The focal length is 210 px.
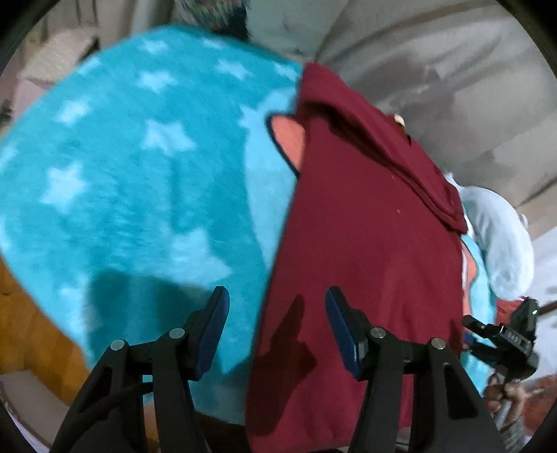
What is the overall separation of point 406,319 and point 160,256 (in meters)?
0.24

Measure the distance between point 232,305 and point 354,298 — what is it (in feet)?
0.33

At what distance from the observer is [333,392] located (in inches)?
5.10

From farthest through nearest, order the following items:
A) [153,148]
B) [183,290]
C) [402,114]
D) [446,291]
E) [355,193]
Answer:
[402,114]
[446,291]
[355,193]
[153,148]
[183,290]

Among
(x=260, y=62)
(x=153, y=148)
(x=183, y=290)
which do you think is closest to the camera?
(x=183, y=290)

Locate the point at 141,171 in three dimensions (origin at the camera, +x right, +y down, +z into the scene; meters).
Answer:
(-0.110, -0.051, 0.143)

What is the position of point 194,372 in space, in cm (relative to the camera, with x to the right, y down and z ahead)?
(-3.0, 5.0, 6.1)

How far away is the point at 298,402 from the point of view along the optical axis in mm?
122

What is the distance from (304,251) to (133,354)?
13.9cm

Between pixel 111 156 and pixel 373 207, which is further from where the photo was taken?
pixel 373 207

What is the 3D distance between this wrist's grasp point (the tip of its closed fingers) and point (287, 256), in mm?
40

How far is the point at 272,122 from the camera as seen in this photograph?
0.725 ft

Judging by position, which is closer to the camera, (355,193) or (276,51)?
(355,193)

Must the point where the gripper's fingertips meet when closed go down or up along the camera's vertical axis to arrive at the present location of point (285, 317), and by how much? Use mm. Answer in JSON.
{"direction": "down", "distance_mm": 25}

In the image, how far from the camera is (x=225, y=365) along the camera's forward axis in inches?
4.76

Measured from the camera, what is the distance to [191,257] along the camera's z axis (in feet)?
0.46

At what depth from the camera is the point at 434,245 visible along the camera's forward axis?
10.09 inches

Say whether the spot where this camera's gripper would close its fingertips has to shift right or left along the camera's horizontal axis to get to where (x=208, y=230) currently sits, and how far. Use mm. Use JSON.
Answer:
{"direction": "left", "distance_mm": 50}

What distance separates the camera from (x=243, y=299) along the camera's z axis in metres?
0.14

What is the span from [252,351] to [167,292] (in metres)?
0.07

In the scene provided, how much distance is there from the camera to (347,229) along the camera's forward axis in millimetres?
193

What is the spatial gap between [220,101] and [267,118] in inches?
2.28

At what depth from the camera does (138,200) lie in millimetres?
135

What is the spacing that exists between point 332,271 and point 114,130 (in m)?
0.24

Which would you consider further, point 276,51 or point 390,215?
point 276,51

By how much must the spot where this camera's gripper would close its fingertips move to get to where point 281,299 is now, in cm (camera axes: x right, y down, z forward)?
(0.3, 1.2, 2.0)

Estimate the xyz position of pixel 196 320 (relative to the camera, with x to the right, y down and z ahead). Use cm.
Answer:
(-3.5, 3.8, 8.4)
